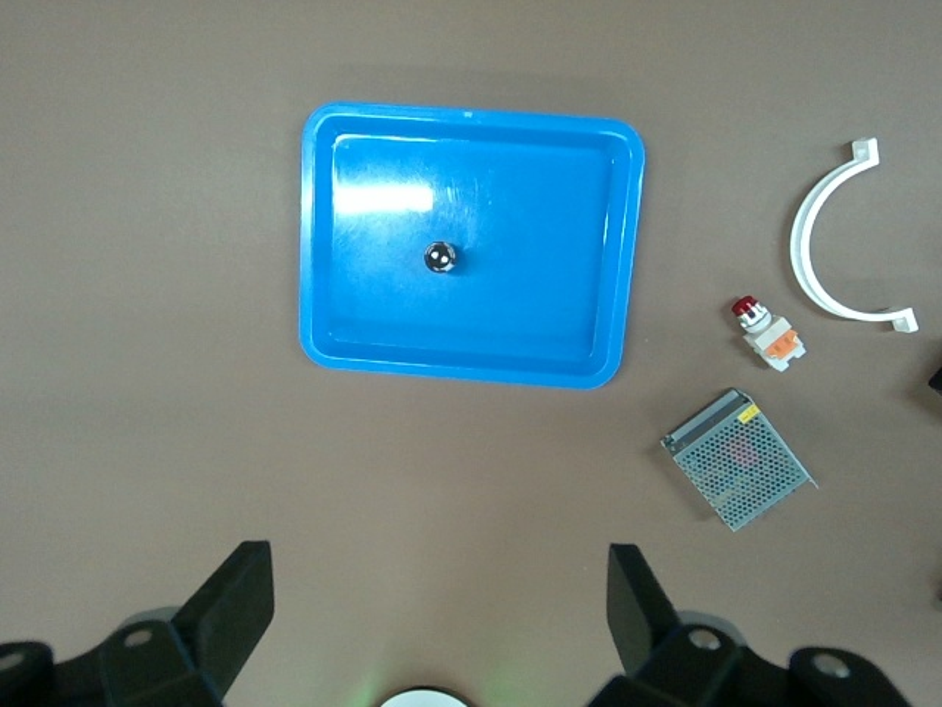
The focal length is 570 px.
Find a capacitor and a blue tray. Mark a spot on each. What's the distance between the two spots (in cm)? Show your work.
Capacitor: pixel (442, 259), depth ~ 54.9 cm
Blue tray: pixel (331, 332), depth ~ 61.4 cm
Difference in the image plane ~ 13.9 cm
Depth difference = 61.4 - 54.9 = 6.5 cm
Straight-line distance = sqrt(difference in the image plane**2 + depth difference**2) = sqrt(13.9**2 + 6.5**2) = 15.3 cm
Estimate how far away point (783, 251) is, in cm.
58.2
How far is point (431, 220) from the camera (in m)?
0.59
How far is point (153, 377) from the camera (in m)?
0.64
